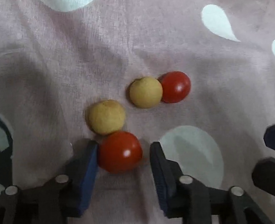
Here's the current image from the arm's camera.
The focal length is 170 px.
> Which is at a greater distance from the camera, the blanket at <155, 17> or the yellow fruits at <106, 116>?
The blanket
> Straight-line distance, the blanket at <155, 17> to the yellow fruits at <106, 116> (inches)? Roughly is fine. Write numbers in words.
Four inches
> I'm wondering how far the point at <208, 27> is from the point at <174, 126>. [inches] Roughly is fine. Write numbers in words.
Five inches
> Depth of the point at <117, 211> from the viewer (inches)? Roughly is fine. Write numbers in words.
Four inches
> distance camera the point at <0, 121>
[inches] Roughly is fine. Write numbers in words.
Three inches
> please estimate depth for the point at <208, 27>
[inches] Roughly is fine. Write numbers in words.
Seven inches
